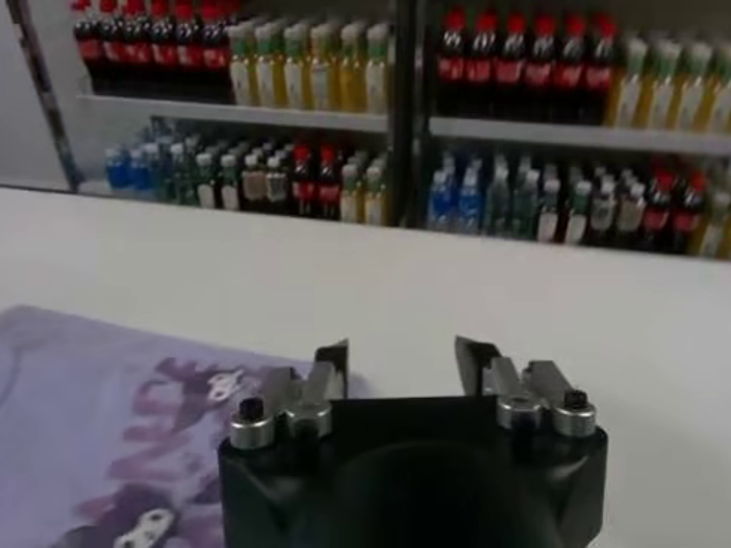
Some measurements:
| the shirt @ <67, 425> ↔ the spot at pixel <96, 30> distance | 138.0 centimetres |
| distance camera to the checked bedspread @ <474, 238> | no checked bedspread in view |
